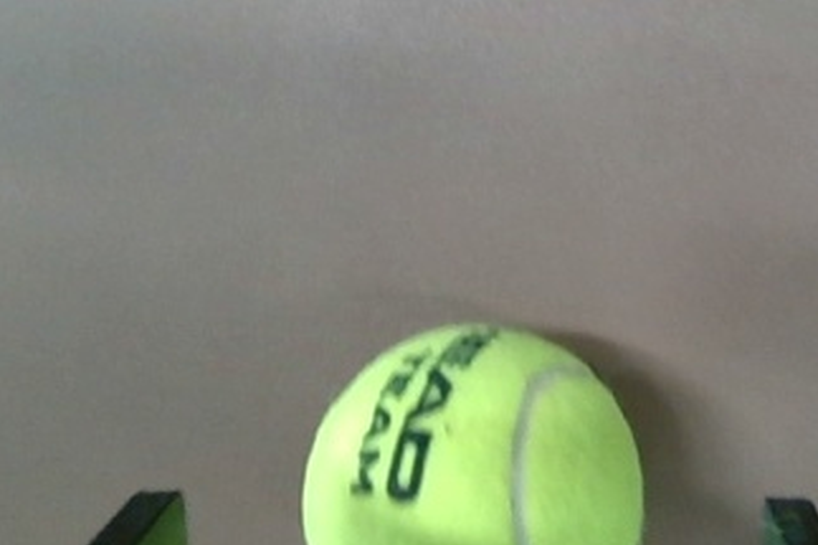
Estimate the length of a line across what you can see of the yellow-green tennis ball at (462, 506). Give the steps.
Physical span ≈ 6.5 cm
Opposite edges: (305, 506), (641, 506)
Apparent span = 641 − 305 = 336 px
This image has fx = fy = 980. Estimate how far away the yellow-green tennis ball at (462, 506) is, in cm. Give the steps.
Distance = focal length × physical span / apparent span = 980 × 6.5 / 336 = 19.0 cm
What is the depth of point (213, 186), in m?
0.238
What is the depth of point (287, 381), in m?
0.236
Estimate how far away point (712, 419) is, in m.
0.209
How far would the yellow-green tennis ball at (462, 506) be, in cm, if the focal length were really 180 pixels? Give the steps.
Distance = focal length × physical span / apparent span = 180 × 6.5 / 336 = 3.5 cm
